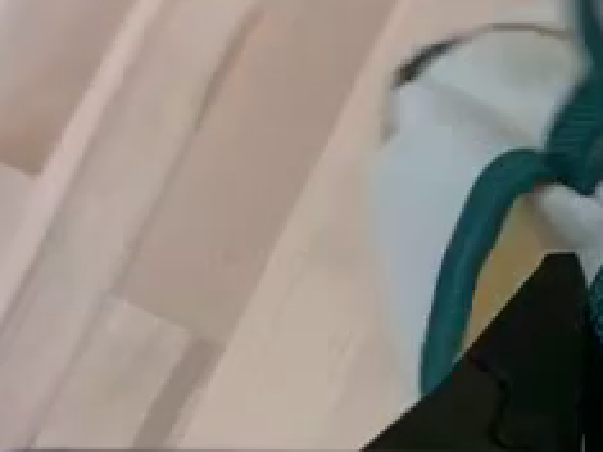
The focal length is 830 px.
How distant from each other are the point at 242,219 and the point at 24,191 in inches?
3.30

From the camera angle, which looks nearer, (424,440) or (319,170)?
(424,440)

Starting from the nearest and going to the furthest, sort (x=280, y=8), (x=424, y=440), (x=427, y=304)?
(x=424, y=440) → (x=427, y=304) → (x=280, y=8)

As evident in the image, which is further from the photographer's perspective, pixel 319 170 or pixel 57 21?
pixel 57 21

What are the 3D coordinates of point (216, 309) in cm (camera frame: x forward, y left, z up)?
(31.9, 2.8, -2.9)

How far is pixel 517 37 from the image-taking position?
11.91 inches

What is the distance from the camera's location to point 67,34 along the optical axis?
0.347 metres

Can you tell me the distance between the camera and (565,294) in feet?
0.288

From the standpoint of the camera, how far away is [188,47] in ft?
1.096

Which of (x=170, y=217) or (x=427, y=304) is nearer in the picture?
(x=427, y=304)

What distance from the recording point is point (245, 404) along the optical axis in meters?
0.312

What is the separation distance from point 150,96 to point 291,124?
0.184 ft

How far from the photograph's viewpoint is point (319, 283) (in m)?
0.311

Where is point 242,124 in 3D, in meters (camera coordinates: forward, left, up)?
(0.325, 0.021, 0.039)

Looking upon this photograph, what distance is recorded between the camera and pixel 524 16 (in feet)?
0.993

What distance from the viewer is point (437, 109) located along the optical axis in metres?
0.305

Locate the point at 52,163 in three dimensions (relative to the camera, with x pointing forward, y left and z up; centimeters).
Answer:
(34.1, 9.1, 2.5)

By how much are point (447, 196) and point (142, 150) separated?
117 mm

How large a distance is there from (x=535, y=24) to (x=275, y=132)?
10.6cm

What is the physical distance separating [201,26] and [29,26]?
0.068 m

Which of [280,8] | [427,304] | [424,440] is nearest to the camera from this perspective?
[424,440]

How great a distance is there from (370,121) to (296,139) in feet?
0.094

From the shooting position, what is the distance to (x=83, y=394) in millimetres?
327
